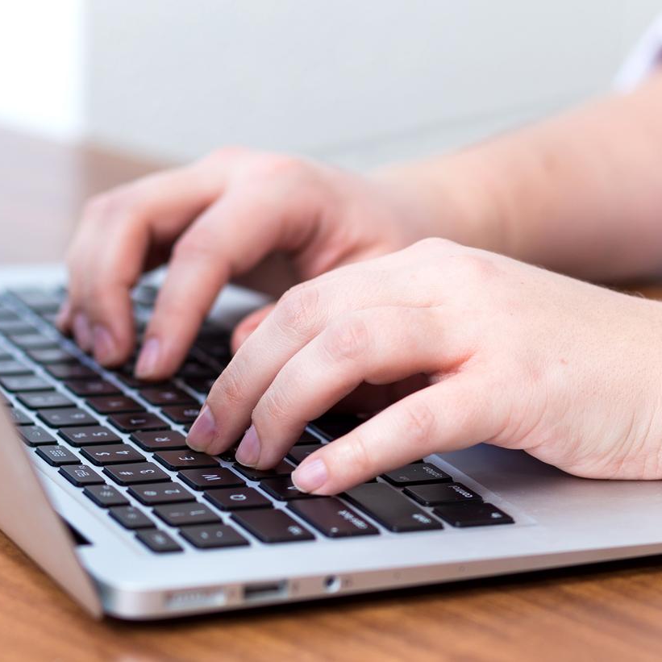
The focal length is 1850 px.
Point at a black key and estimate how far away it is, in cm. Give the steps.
Location: (390, 508)
Edges: (349, 490), (441, 528)
Span in the image = √((441 − 349)² + (528 − 490)²) = 100 px
Physical span ≈ 3.3 cm
Distance = focal length × physical span / span in the image = 1850 × 3.3 / 100 = 61.0 cm
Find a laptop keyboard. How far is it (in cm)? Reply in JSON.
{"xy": [156, 455], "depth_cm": 66.3}
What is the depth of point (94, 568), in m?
0.559
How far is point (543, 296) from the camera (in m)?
0.663
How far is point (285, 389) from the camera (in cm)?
64.7
